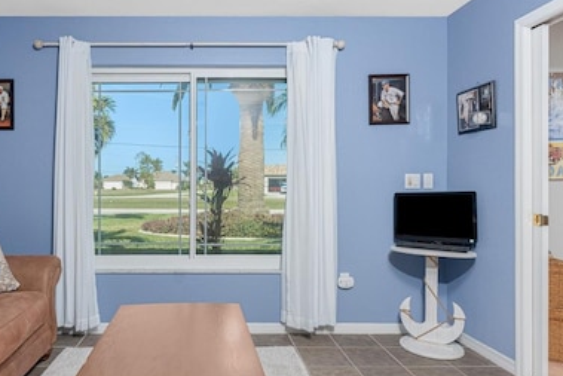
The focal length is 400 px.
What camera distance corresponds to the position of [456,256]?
2.84m

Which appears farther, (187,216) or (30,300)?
(187,216)

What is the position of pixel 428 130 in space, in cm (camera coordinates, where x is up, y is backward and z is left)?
(48, -343, -123)

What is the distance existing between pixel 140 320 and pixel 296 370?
45.7 inches

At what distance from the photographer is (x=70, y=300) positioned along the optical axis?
3.04 metres

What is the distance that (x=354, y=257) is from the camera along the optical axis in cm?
337

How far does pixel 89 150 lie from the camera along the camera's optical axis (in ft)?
10.3

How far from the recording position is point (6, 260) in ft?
8.49

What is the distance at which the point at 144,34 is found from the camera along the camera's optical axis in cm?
328

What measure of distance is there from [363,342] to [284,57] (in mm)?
2403

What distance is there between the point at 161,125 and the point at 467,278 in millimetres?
2785

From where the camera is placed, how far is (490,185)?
2.88 meters

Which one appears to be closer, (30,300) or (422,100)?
(30,300)

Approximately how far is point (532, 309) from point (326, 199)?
60.7 inches

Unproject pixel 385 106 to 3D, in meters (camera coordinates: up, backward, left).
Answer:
(0.68, -3.40, -0.86)

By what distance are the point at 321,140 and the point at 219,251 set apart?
131 centimetres

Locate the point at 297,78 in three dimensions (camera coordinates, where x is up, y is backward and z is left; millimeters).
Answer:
(884, -3253, -122)

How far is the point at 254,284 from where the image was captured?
10.9 feet

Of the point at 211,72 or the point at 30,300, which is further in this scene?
the point at 211,72

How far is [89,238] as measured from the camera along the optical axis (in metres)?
3.11

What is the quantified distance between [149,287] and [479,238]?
259 centimetres
